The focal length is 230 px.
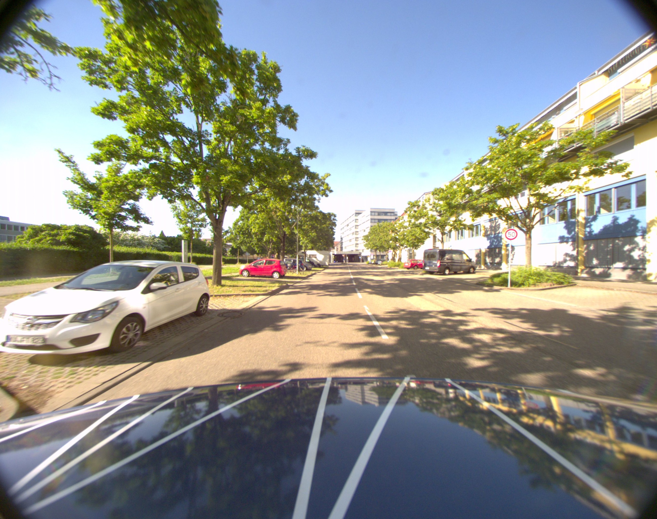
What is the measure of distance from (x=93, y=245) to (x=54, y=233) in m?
1.91

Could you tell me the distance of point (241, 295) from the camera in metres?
9.69

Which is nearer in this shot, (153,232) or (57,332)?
(57,332)

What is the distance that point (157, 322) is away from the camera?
180 inches

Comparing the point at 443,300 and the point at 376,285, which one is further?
the point at 376,285

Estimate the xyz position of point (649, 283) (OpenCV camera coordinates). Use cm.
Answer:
(1745, 115, 1260)

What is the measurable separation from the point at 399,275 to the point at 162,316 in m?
20.6

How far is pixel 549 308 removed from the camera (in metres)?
7.84

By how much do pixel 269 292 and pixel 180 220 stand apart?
1760 centimetres

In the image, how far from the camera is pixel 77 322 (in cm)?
333

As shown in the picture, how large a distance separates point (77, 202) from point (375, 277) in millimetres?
19525

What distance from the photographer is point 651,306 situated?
7760 millimetres

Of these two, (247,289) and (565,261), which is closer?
(247,289)

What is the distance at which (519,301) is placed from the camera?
8.85 m

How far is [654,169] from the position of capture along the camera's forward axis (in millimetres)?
12805

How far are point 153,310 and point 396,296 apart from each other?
27.7 feet

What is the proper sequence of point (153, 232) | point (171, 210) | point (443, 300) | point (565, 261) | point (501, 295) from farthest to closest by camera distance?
point (153, 232) → point (171, 210) → point (565, 261) → point (501, 295) → point (443, 300)

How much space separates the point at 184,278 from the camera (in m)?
5.66

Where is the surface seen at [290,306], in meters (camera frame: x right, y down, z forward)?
(-1.43, 1.58, 8.31)

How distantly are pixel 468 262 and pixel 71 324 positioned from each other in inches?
997

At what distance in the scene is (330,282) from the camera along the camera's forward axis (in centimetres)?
1574

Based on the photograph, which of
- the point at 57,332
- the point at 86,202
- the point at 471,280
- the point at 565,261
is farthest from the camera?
the point at 565,261

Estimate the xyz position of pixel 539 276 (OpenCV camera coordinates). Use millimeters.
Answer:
(11246, 745, 12395)
